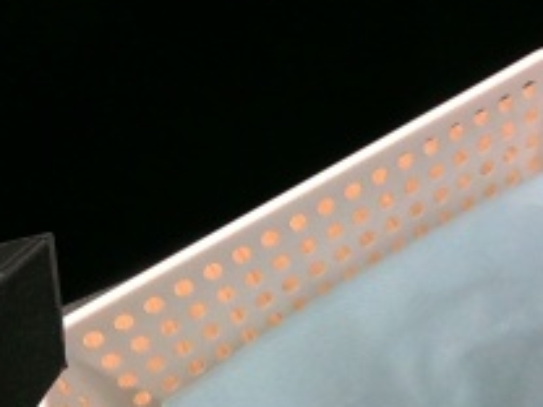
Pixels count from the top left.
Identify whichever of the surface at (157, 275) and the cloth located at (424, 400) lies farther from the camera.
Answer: the surface at (157, 275)
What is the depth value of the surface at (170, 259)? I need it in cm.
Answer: about 25.3 centimeters
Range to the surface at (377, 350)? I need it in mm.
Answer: about 240 millimeters
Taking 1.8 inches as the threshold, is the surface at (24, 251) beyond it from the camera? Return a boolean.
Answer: true
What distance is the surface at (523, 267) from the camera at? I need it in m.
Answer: about 0.244 meters
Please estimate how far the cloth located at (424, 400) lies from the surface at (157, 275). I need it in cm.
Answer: about 12.2 centimeters
